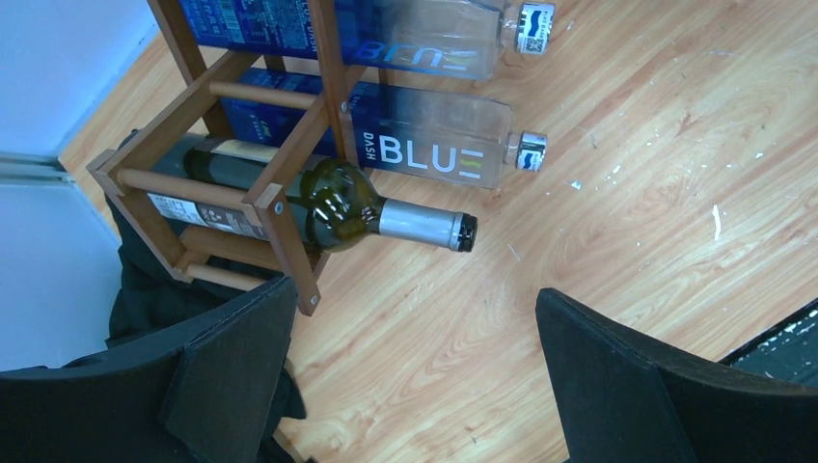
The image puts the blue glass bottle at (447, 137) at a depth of 35.0 centimeters.
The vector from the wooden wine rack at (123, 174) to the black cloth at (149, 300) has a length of 28.6 centimeters.
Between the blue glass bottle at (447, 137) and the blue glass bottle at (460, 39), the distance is 8.3 centimeters.
